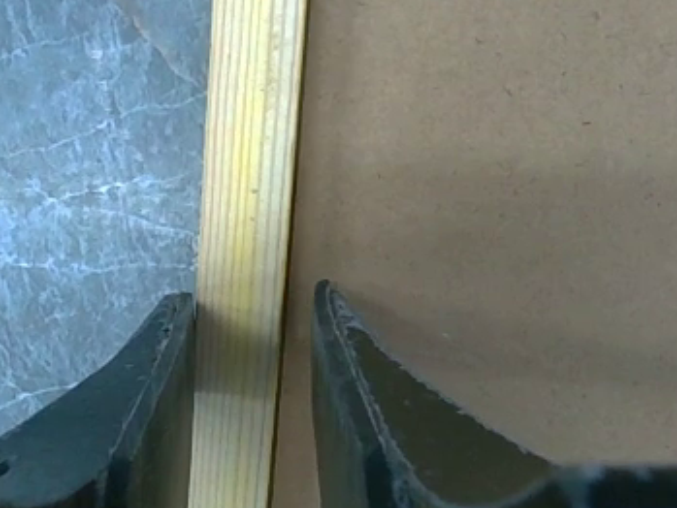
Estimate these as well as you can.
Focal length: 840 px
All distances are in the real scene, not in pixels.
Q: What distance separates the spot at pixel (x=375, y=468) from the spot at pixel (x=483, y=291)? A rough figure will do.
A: 82 mm
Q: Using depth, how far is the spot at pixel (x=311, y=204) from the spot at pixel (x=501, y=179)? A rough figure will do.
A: 33 mm
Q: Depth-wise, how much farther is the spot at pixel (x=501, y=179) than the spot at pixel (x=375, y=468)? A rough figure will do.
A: 72 mm
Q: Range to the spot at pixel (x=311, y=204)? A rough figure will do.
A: 149 mm
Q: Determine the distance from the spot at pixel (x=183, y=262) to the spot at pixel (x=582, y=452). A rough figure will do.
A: 84 mm
